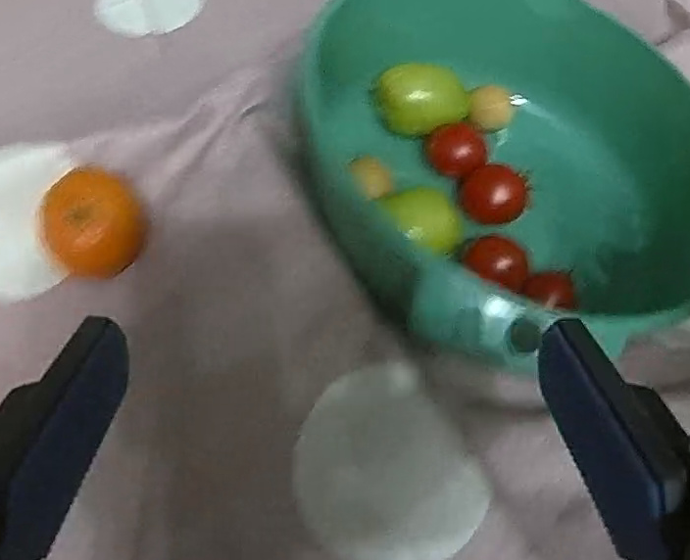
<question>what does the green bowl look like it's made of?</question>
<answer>It looks like it's made of plastic.</answer>
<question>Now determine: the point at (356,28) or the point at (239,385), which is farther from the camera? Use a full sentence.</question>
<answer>In terms of distance to the camera, between the point at (356,28) and the point at (239,385) the larger belongs to the point at (356,28).</answer>
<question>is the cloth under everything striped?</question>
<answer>No, it has pale round spots rather than stripes.</answer>
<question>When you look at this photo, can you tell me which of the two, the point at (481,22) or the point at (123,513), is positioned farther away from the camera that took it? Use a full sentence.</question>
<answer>Comparing the point at (481,22) with the point at (123,513), the object at greater depth is the point at (481,22).</answer>
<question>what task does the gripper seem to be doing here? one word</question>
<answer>Picking</answer>
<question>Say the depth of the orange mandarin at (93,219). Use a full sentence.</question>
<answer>In camera coordinates, the orange mandarin at (93,219) has a depth of 214 mm.</answer>
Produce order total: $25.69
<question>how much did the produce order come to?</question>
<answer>$25.69</answer>
